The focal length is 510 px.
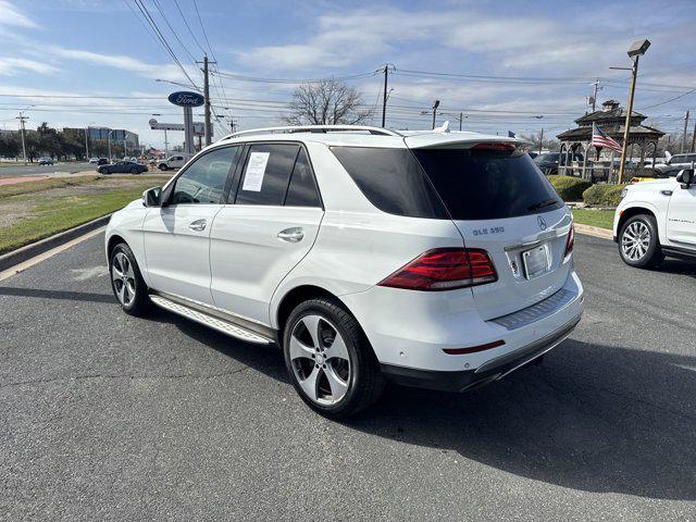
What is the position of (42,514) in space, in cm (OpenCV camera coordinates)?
(-144, 120, 238)

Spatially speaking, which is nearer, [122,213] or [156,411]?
[156,411]

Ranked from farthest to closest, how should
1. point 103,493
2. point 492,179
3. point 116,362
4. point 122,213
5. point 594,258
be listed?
point 594,258, point 122,213, point 116,362, point 492,179, point 103,493

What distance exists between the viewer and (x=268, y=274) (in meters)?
3.43

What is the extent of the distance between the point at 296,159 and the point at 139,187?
24.9 metres

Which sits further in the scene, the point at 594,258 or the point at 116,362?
the point at 594,258

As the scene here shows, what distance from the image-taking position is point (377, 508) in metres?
2.45

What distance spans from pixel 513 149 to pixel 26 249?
26.6ft

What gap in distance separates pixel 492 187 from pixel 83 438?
2.86m

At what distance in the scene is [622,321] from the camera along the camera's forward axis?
17.0ft

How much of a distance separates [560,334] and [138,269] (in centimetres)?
383

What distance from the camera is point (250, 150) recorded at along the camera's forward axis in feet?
12.6

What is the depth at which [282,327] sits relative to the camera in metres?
3.49

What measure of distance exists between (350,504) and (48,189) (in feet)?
84.8

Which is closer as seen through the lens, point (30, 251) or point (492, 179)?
point (492, 179)

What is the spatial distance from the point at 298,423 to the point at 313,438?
8.1 inches

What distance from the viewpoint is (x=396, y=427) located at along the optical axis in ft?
10.4

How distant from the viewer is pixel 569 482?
8.65 feet

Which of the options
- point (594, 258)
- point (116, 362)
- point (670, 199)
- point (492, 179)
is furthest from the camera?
point (594, 258)

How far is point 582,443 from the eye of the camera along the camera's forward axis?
118 inches

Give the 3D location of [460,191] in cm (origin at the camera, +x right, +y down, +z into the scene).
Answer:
(63, -38, 282)

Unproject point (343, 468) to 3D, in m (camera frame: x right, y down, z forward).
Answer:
(-0.03, 1.14, 2.77)

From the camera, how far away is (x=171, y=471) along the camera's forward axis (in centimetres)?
272
